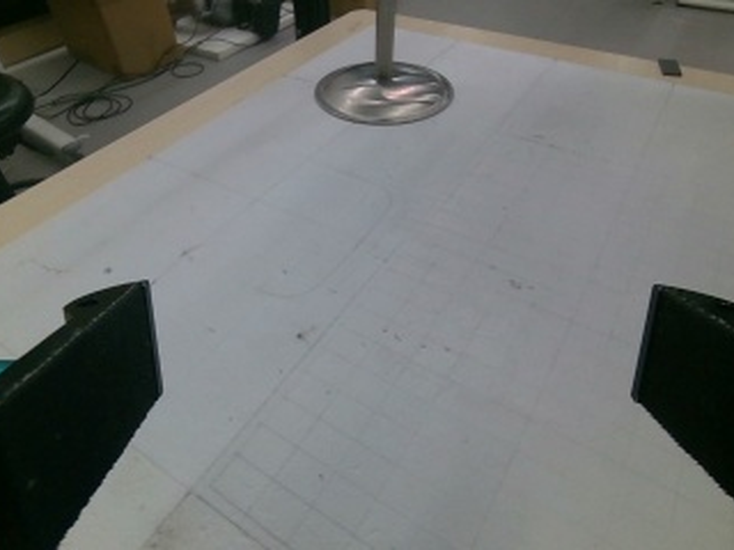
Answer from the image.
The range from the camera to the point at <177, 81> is 197 centimeters.
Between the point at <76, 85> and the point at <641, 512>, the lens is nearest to the point at <641, 512>.
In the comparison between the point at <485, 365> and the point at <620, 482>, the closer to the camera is the point at <620, 482>.
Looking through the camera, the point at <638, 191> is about 41 centimeters away.
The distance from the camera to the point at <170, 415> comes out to 27 centimeters.
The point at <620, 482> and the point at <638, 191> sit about 26 centimeters from each other.
